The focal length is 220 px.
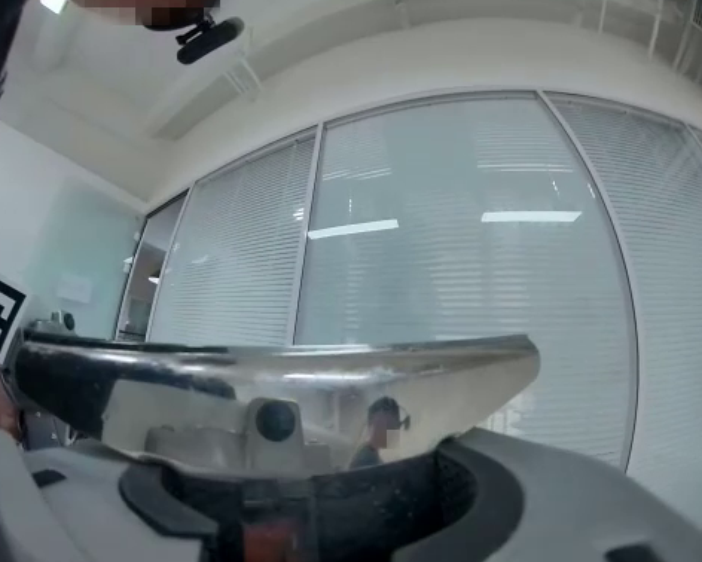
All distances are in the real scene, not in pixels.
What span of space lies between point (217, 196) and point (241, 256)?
61.9 cm

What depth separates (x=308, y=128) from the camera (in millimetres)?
1162

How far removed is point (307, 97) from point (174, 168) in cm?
160.7

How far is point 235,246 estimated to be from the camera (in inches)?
40.27

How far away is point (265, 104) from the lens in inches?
59.68

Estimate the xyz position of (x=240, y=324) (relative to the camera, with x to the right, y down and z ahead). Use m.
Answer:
(-0.455, 0.177, 0.841)

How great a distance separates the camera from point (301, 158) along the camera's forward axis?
1.100 meters

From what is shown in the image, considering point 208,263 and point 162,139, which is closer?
point 208,263

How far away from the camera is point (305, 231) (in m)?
0.891

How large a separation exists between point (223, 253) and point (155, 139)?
2.575 meters

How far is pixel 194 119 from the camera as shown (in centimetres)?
197.2

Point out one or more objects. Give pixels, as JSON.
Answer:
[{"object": "blade", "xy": [326, 384]}]

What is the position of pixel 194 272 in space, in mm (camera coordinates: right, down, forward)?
(-876, -65, 1081)

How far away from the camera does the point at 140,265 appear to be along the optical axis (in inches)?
62.74

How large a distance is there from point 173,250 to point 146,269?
678 mm

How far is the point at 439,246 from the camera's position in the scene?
2.316 feet

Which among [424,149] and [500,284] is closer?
[500,284]

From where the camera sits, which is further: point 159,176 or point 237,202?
point 159,176
